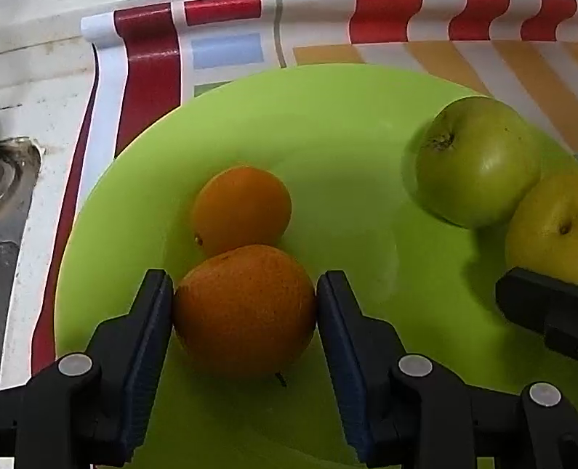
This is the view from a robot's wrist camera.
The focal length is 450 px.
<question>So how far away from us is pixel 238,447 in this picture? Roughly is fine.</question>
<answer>About 0.12 metres</answer>
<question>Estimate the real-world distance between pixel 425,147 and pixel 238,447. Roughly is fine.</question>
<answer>About 0.12 metres</answer>
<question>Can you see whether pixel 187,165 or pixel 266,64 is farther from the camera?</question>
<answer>Pixel 266,64</answer>
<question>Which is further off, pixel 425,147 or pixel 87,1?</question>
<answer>Pixel 87,1</answer>
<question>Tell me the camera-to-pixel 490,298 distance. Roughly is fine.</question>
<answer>About 0.15 metres</answer>
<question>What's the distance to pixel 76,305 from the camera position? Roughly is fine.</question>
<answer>About 0.13 metres</answer>
